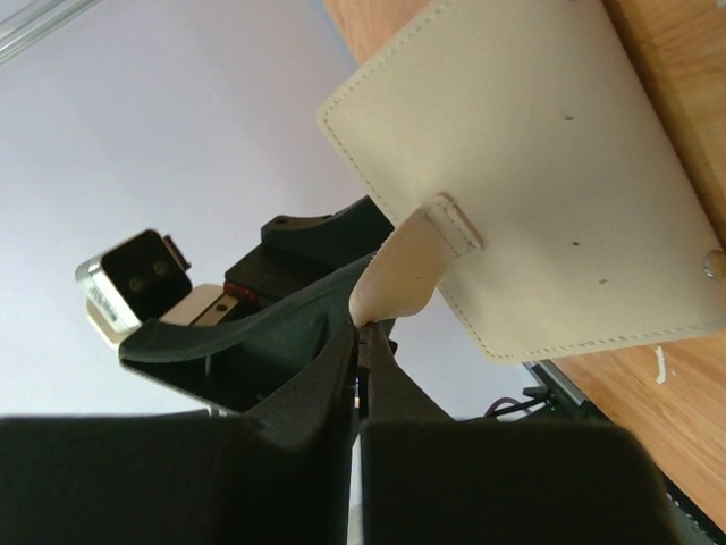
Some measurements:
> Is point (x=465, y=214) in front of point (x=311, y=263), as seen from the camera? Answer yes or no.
yes
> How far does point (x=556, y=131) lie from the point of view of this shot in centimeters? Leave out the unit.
11.7
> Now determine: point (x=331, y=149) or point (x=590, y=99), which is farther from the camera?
point (x=331, y=149)
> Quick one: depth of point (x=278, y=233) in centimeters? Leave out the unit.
29.0
